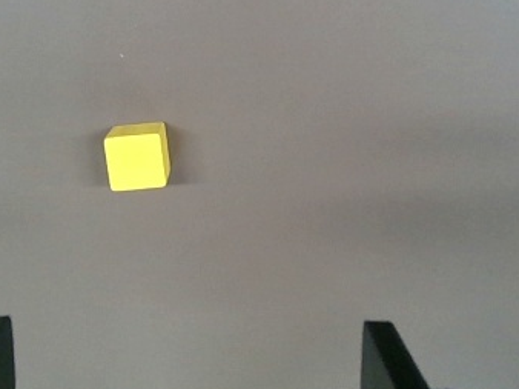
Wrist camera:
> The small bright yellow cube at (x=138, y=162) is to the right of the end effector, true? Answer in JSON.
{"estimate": false}
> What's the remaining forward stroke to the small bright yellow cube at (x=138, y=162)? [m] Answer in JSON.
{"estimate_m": 0.36}
